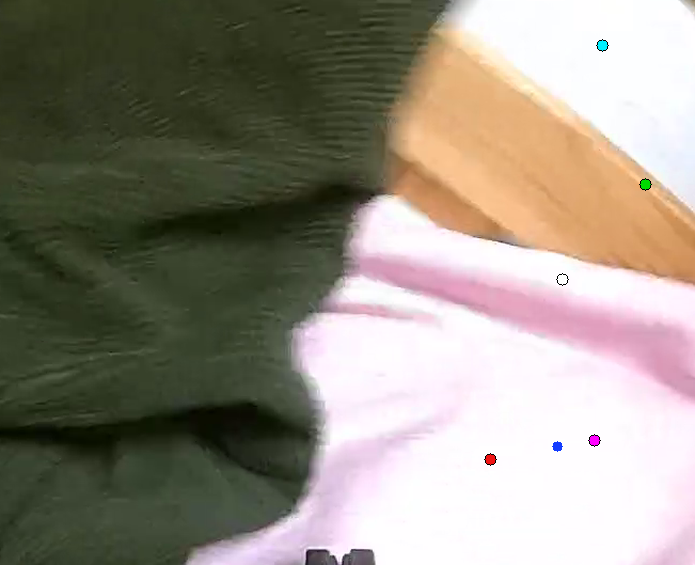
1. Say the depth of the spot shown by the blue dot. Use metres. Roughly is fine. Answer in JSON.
{"value_m": 0.21}
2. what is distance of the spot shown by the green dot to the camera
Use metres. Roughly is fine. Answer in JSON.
{"value_m": 0.34}
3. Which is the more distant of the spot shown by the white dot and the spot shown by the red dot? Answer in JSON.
{"value": "spot shown by the white dot"}
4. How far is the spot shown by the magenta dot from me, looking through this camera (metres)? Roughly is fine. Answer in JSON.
{"value_m": 0.22}
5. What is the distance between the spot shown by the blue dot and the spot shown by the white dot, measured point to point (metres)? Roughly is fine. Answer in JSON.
{"value_m": 0.09}
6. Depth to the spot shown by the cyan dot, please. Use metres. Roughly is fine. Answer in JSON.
{"value_m": 0.40}
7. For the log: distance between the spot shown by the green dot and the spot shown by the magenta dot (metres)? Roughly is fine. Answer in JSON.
{"value_m": 0.17}
